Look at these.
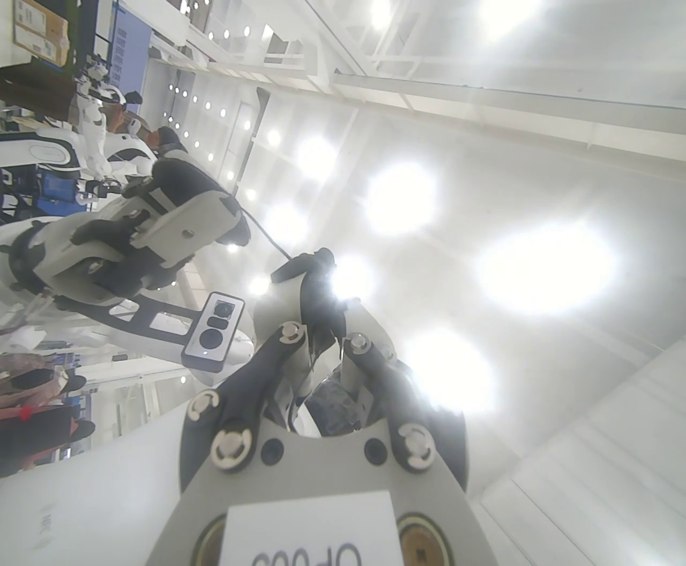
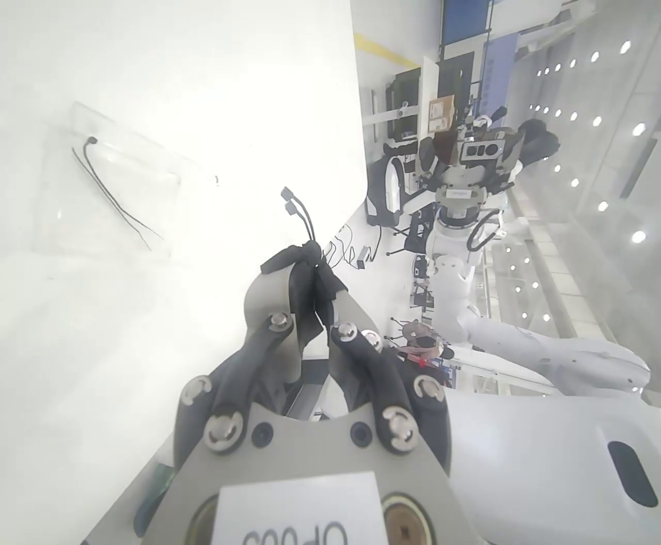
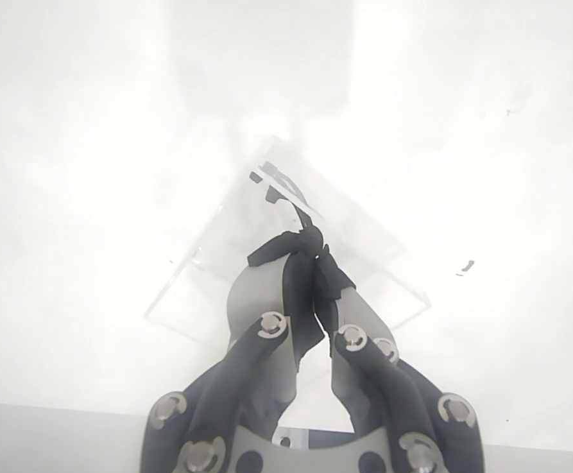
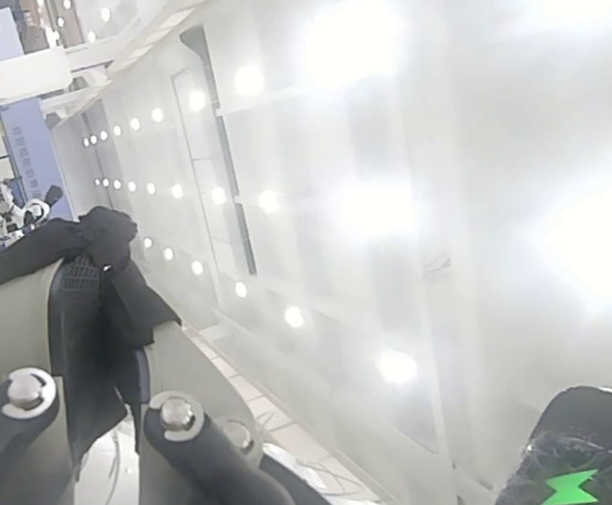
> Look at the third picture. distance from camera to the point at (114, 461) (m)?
2.2 m
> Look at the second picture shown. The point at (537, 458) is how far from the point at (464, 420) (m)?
0.1 m
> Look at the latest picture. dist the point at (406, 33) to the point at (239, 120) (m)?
2.4 m
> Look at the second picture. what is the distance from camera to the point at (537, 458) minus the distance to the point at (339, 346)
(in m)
0.3 m
